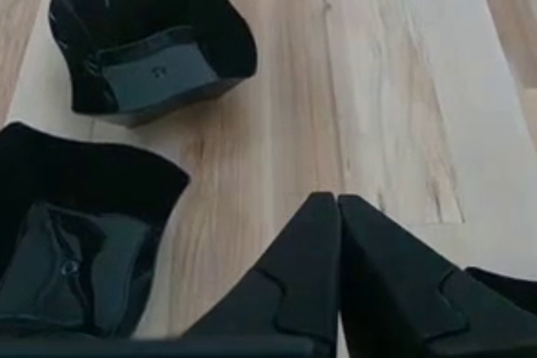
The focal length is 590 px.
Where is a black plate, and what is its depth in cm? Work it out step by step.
Pixel: (152, 31)
Edge pixels: (68, 64), (241, 18)
Apparent size = sqrt((241 - 68)^2 + (64 - 18)^2) = 179 px
True size: about 9.1 cm
Distance = focal length * true size / apparent size = 590 * 9.1 / 179 = 30.0 cm
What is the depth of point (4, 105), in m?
0.298
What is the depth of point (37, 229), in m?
0.259
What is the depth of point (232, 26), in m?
0.308
